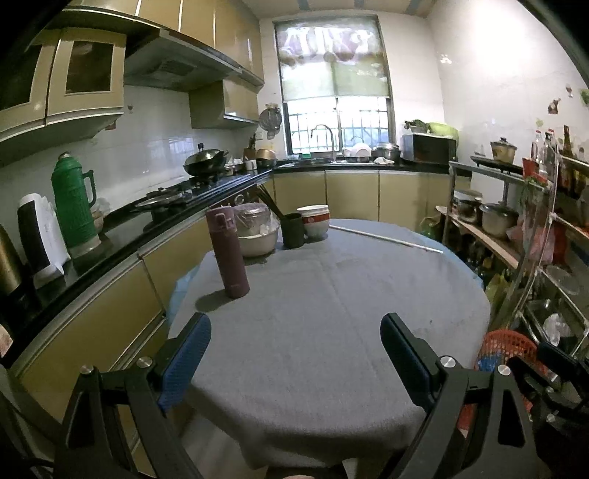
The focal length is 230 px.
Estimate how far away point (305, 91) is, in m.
1.91
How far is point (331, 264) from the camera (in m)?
0.65
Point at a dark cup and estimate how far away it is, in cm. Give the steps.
Position in the image: (293, 228)
Opposite edges: (282, 232), (304, 229)
Apparent size = √((304 − 282)² + (232 − 229)²) = 22 px
Actual size ≈ 7.6 cm
Depth = focal length × actual size ÷ apparent size = 230 × 7.6 ÷ 22 = 79.5 cm
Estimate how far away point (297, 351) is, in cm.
38.1
